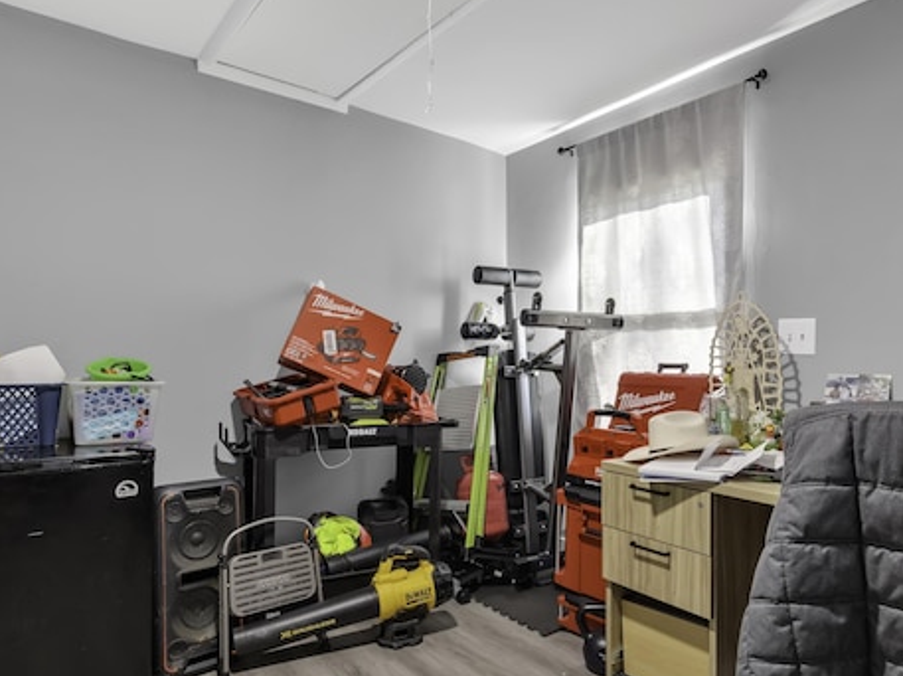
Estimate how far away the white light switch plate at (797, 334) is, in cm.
239.1
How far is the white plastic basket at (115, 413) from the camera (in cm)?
218.2
